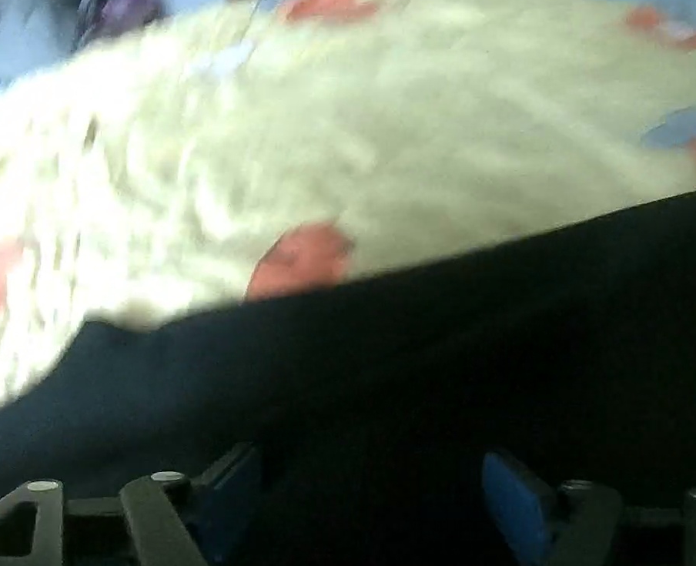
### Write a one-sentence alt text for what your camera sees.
Black fabric lies across a pale yellow cloth patterned with red and blue patches, with gripper fingers at the bottom edge.

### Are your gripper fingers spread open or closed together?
Spread open

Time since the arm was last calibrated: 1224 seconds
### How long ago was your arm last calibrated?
1224 seconds ago

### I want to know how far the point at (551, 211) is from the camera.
The point at (551, 211) is at a depth of 9.7 inches.

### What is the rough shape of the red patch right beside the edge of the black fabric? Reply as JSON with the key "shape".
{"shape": "rounded"}

